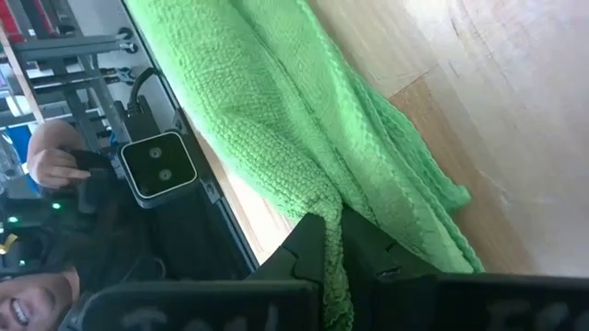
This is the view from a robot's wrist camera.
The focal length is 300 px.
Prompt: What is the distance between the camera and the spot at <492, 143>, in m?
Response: 0.080

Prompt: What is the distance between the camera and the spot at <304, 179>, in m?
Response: 0.103

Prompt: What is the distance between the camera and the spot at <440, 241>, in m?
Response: 0.092

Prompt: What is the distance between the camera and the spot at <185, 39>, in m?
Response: 0.121

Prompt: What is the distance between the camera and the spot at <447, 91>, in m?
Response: 0.084

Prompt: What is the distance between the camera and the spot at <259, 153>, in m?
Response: 0.108

